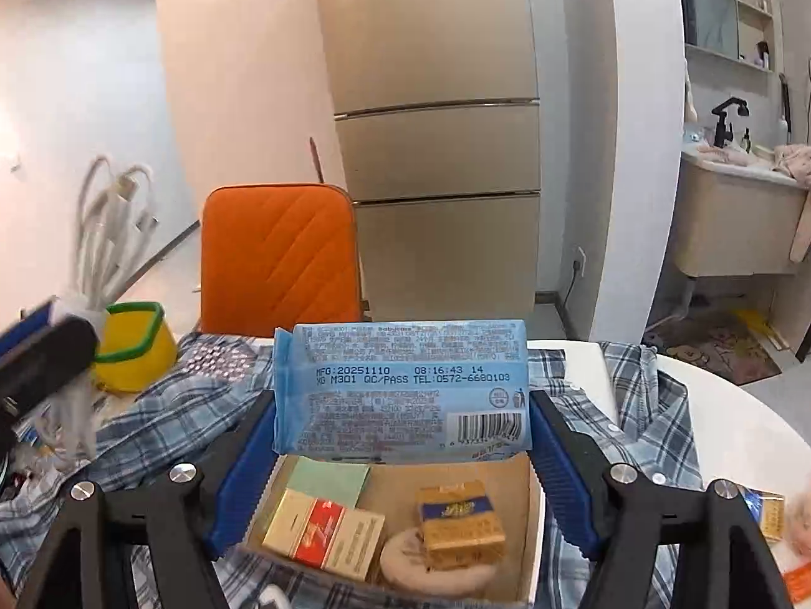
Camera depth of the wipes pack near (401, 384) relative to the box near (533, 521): closer.
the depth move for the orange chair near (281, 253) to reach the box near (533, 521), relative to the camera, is closer
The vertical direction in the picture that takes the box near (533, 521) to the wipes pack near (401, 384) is up.
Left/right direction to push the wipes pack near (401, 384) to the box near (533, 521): right.
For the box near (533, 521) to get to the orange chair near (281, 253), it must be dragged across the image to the left.
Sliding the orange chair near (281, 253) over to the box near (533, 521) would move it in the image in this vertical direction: down.
